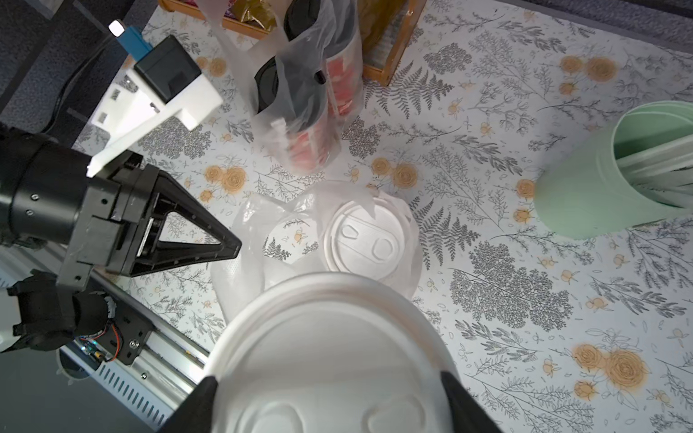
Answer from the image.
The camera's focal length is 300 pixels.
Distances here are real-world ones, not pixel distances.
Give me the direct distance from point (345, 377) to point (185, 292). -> ~48.1 cm
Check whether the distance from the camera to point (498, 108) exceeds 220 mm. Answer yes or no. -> Yes
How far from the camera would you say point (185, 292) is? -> ~48.2 cm
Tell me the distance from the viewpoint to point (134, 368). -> ~46.0 cm
